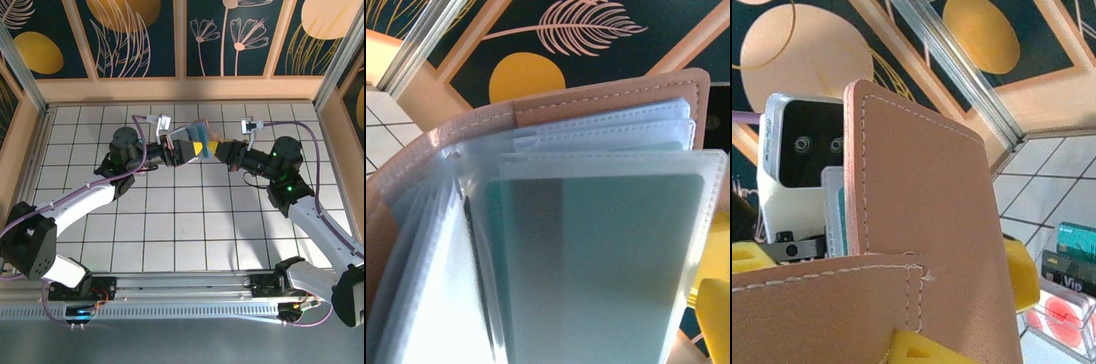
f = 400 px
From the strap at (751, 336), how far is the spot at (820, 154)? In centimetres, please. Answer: 14.3 cm
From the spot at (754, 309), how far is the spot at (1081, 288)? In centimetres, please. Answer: 44.6 cm
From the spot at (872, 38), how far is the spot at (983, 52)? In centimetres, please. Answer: 21.9 cm
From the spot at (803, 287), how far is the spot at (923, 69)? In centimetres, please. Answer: 83.4 cm
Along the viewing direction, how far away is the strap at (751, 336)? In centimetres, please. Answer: 5.3 cm
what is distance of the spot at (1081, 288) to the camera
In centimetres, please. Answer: 44.0 cm
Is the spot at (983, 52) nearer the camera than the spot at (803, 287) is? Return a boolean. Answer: false
